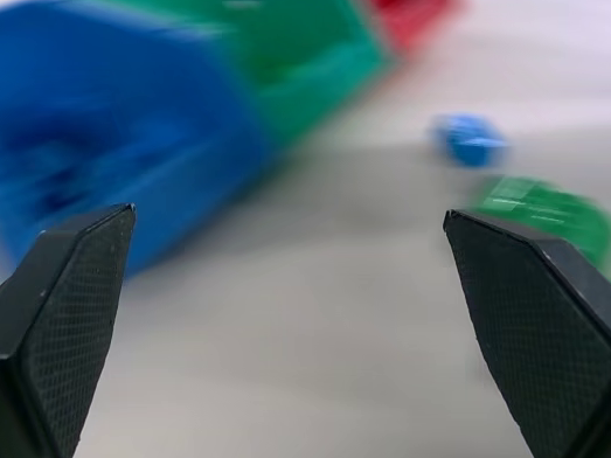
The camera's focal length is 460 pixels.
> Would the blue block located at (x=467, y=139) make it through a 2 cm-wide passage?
no
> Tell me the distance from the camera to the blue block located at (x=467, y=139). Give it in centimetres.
about 25.3 cm
